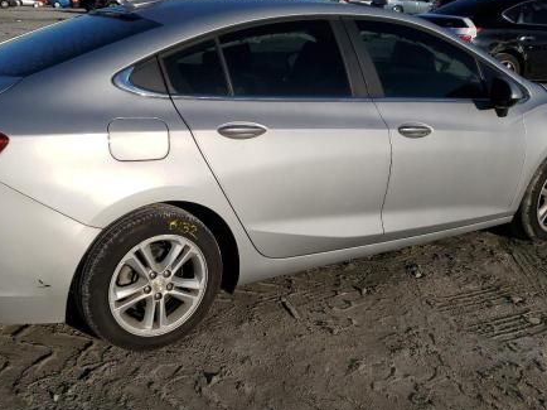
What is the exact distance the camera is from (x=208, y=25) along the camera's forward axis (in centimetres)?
305

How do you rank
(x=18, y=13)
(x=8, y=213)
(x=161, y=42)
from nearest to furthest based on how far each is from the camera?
(x=8, y=213), (x=161, y=42), (x=18, y=13)

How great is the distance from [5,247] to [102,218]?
39 cm

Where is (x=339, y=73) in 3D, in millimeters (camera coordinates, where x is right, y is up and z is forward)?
(344, 686, 3417)

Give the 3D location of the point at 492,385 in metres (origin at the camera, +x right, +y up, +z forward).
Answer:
(0.95, -0.79, 2.89)

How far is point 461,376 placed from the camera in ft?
9.66

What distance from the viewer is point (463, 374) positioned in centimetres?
297

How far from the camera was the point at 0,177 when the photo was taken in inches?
95.5

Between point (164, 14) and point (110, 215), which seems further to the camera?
point (164, 14)

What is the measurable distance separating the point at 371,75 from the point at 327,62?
0.27m

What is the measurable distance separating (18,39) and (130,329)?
1.75 metres

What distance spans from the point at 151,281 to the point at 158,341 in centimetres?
30

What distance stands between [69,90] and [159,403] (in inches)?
53.0

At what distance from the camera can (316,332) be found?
3252mm

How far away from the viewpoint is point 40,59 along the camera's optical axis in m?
2.90

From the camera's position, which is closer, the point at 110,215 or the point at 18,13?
the point at 110,215

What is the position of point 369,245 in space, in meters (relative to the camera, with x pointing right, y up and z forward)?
(0.52, -0.22, 3.58)

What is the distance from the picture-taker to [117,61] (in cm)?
280

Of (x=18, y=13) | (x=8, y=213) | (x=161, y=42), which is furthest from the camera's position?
(x=18, y=13)

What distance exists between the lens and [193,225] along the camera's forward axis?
2.90 metres

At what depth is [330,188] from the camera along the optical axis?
3.27m

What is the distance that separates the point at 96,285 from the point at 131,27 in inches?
49.1

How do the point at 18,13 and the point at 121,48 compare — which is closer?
the point at 121,48
